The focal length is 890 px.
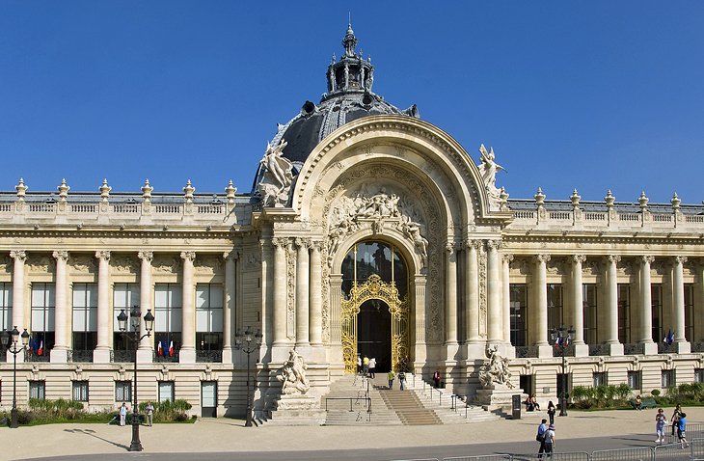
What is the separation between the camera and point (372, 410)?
4194cm

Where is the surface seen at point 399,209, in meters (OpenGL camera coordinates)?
(2.68, 1.16, -49.69)

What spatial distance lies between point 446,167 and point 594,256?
38.2 ft

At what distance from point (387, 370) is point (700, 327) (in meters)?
20.3

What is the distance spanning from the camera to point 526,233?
51250 millimetres

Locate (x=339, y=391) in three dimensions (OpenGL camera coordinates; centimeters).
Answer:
(-62, -819, -4522)

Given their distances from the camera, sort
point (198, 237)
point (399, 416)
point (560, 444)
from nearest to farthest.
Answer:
point (560, 444) < point (399, 416) < point (198, 237)

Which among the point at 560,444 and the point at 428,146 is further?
the point at 428,146

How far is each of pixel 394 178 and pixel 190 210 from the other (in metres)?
11.6

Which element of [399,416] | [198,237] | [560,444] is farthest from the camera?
[198,237]

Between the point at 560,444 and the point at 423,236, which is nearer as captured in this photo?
the point at 560,444

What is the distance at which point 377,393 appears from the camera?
44.5 m

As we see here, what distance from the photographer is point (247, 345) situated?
47.4m

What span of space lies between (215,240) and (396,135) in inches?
458

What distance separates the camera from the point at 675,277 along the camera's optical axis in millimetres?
53688

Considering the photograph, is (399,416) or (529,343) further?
(529,343)

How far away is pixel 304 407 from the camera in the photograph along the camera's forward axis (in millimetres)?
41688

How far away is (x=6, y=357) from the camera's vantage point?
47.5m

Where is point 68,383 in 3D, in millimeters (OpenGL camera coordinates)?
(-15064, -8135, -47156)

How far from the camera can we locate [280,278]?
46.1 m

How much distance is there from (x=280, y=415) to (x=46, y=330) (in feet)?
52.0

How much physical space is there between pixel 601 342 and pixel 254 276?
69.3ft

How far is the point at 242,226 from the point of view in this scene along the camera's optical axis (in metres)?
49.2
